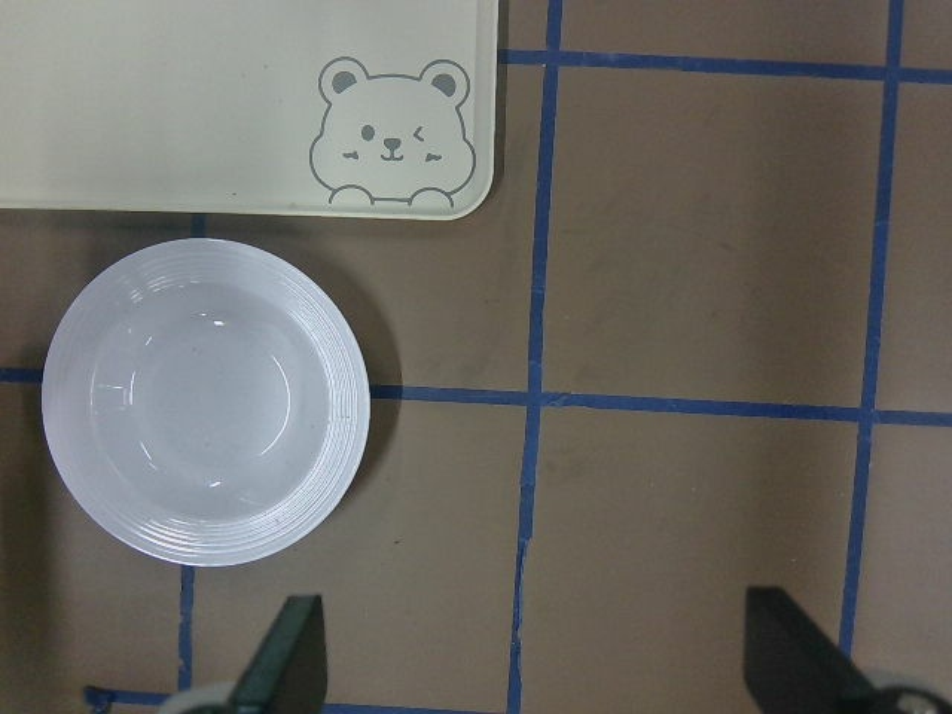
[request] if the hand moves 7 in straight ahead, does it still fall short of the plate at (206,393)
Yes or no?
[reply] Yes.
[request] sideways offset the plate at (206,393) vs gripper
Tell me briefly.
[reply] Estimate: 8.2 in to the left.
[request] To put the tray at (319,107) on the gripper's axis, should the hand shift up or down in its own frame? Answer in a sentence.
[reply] It's up in the gripper's frame.
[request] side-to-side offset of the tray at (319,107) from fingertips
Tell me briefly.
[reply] Approximately 4.9 in to the left.
